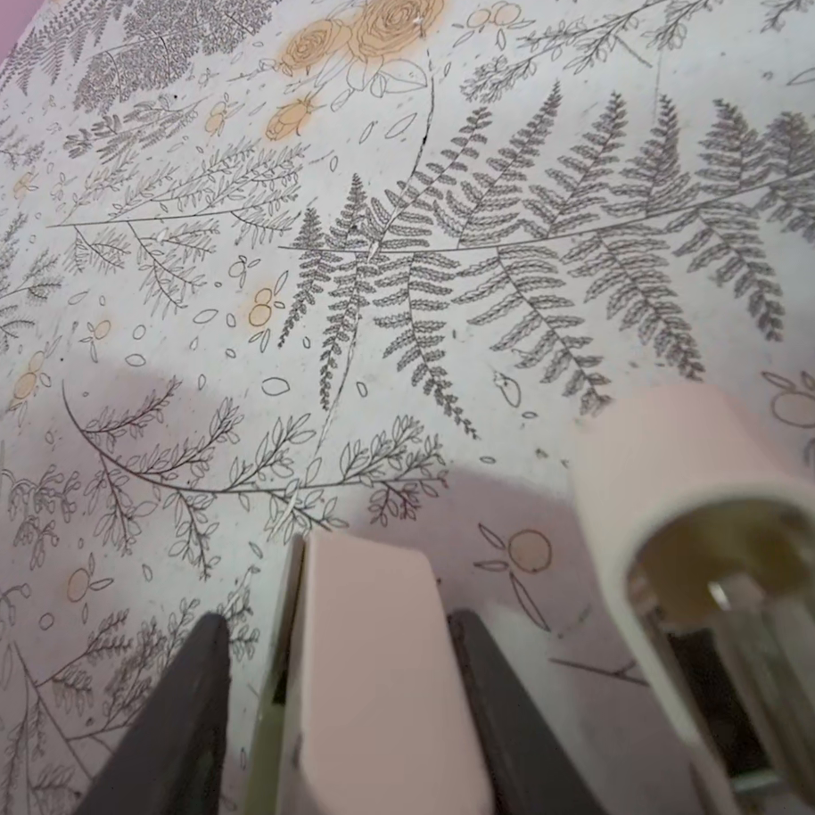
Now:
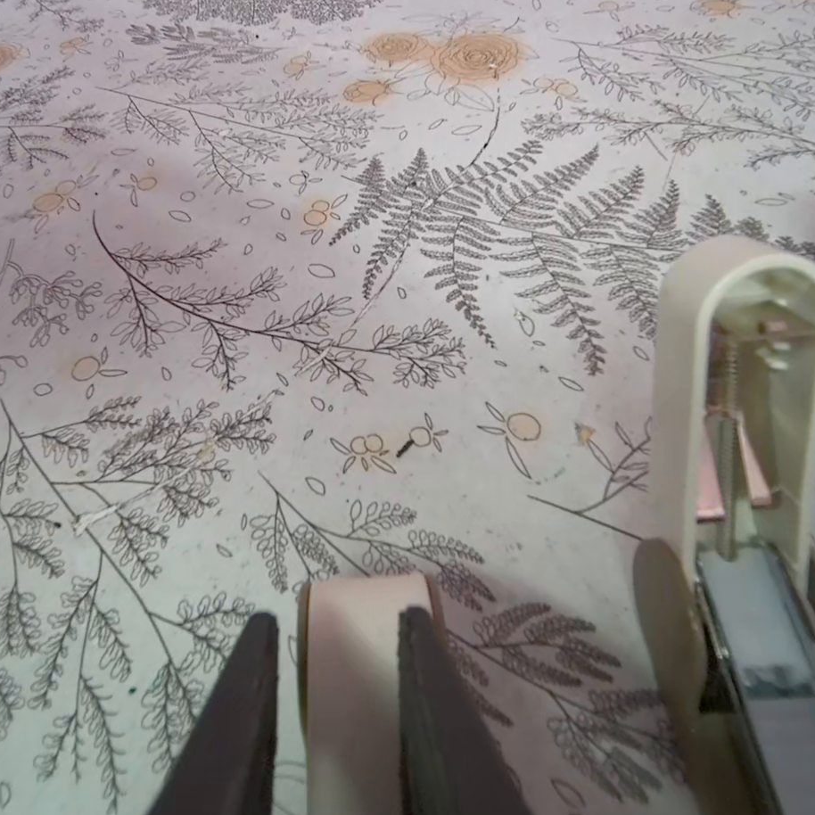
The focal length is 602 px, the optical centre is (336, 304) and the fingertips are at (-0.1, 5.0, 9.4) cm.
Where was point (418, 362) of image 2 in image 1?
[393, 485]
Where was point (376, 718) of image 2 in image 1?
out of view
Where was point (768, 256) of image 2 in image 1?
[700, 477]
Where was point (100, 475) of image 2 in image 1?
[105, 721]
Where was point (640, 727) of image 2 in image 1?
out of view
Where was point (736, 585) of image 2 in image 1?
out of view
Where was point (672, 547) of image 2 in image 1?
[723, 811]
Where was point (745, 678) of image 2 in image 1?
out of view
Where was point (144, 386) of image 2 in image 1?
[130, 594]
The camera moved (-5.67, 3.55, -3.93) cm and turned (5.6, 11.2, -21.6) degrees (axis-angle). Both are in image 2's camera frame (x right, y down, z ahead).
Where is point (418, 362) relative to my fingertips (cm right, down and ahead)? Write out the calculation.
Match in image 1: (393, 485)
Lens distortion: small
Corrected for the turn = (393, 485) rotated by (-5.6, -11.2, 21.6) degrees = (192, 539)
Parallax in x = 192 − 418 = -226 px
Pixels from centre = 192 − 336 = -144 px
Depth = (focal length × move right − pixels from centre × move ahead) / parallax = (602 × (-5.67) − (-144) × (-3.93)) / (-226) = (-3413.34 − 565.92) / (-226) = -3979.26 / (-226) = 17.6 cm
Right of the camera = (x − centre x) × depth / focal length = (418 − 336) × 17.6 / 602 = 2.4 cm
Down from the camera = (y − centre y) × depth / focal length = (362 − 304) × 17.6 / 602 = 1.7 cm
Offset = (right, down, depth) − fingertips = (2.4, 1.7, 17.6) − (-0.1, 5.0, 9.4) = (2.5, -3.3, 8.2) cm
Would closing now pinch that exact spot? no
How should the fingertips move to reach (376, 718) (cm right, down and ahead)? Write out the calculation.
Match in image 1: out of view, so can't triangulate
Depth by eye ≈ 9.6 cm
Right of the camera ≈ 0.6 cm
Down from the camera ≈ 6.2 cm
Offset = (right, down, depth) − fingertips = (0.6, 6.2, 9.6) − (-0.1, 5.0, 9.4) = (0.7, 1.2, 0.2) cm
Would closing now pinch that exact spot? maybe
